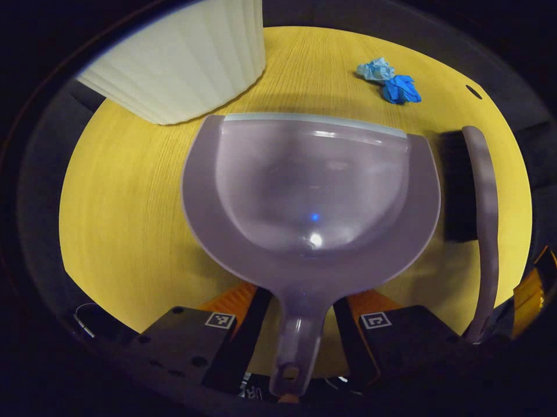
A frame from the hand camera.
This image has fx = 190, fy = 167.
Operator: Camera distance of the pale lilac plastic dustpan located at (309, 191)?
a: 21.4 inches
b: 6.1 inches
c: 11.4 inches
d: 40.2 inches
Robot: b
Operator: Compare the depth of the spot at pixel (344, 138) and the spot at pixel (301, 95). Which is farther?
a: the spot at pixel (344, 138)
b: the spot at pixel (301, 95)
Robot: b
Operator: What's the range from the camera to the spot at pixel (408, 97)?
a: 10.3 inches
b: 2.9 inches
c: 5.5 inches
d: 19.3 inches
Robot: c
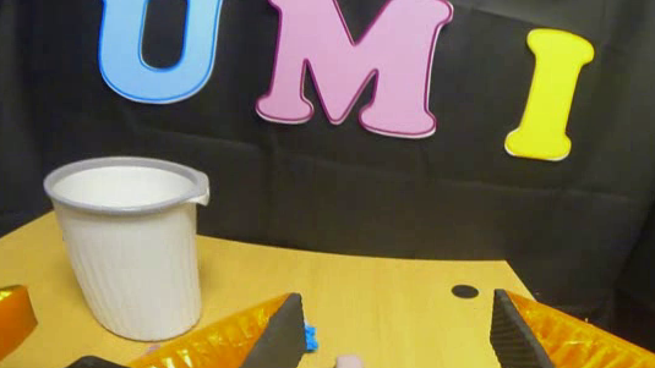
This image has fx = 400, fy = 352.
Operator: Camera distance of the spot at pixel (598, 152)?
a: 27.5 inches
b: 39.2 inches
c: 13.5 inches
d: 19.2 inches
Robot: a
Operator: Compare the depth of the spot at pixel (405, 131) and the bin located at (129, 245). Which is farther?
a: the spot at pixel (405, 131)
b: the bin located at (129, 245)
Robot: a
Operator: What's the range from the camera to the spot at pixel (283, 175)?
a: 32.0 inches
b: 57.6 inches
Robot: a
